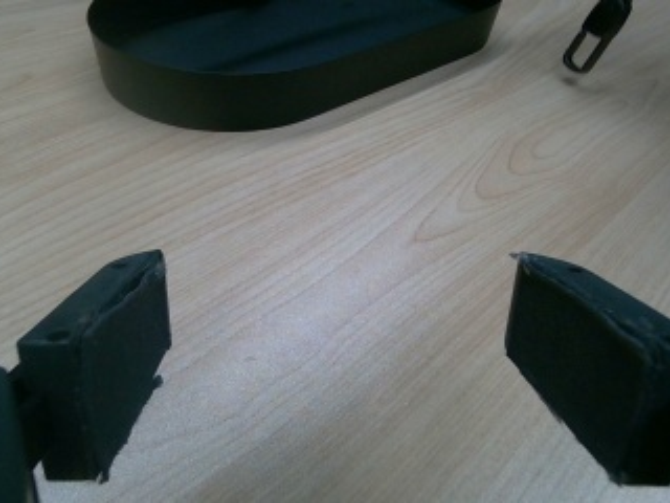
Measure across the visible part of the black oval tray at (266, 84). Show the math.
Real size ≈ 20.9 cm
Edge pixels: (99, 64), (444, 64)
Size in the image = 444 - 99 = 345 px
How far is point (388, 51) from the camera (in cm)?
25.4
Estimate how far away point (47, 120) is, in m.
0.230
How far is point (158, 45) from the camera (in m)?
0.283
